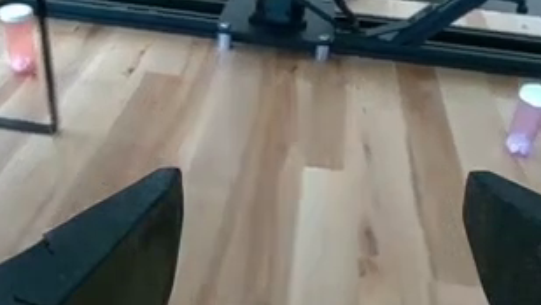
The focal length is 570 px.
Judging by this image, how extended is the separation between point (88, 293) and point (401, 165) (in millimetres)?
424

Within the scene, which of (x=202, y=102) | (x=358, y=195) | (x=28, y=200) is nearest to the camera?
(x=28, y=200)

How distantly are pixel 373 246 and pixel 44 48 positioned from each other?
280 mm

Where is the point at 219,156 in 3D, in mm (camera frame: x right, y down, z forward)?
(-41, 3, 461)

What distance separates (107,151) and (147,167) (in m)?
0.04

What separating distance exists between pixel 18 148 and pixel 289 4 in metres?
0.30

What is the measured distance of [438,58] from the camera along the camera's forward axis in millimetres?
608

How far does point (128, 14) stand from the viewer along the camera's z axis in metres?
0.63

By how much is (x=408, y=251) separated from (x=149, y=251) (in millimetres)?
334

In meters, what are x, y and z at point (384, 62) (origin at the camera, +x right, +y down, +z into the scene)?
(0.125, -0.099, 0.613)

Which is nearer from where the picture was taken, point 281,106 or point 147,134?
point 147,134

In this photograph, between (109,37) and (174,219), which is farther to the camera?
(109,37)

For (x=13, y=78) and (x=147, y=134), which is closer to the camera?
(x=147, y=134)

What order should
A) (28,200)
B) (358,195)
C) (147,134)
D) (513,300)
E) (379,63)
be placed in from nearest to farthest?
(513,300), (28,200), (358,195), (147,134), (379,63)

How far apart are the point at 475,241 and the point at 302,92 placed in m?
0.45

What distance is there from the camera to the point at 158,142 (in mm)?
470

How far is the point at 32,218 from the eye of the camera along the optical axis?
395 mm

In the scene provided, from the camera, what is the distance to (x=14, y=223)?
15.34 inches

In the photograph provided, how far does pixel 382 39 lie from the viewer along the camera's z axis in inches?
23.83

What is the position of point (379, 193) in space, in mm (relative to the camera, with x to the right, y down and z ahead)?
(84, 31, 440)

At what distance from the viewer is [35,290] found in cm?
6.3

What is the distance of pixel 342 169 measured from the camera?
1.510 feet

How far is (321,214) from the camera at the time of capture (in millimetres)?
418
